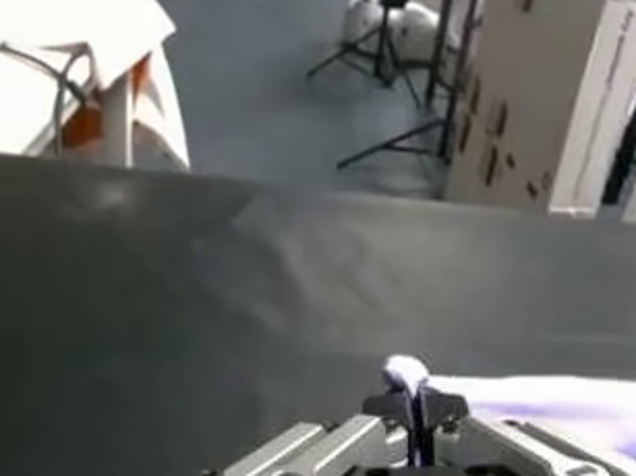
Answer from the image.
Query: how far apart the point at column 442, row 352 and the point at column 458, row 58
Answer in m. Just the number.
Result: 1.94
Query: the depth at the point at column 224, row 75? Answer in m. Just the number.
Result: 3.17
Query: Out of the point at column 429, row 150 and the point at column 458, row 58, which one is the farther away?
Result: point at column 429, row 150
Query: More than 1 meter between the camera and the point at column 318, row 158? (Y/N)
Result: Y
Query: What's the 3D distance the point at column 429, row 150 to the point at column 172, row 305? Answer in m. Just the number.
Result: 2.39
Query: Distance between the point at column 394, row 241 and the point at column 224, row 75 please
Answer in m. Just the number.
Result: 2.81
